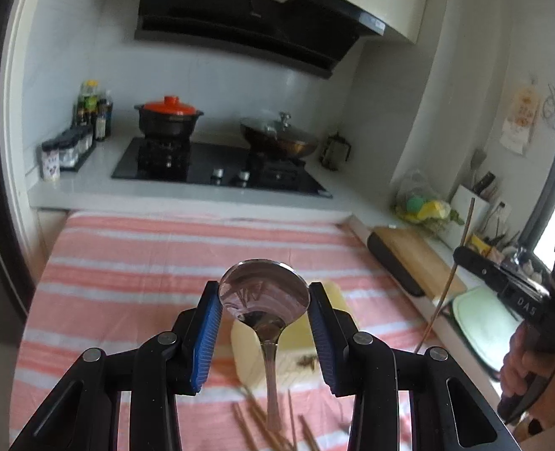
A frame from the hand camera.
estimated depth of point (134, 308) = 385 millimetres
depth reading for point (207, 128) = 1083 millimetres
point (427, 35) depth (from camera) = 705 millimetres
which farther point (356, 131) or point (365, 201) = point (356, 131)
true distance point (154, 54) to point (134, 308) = 987 millimetres
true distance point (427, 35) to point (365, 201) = 776 millimetres
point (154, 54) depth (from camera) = 815 millimetres
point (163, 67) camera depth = 861 millimetres
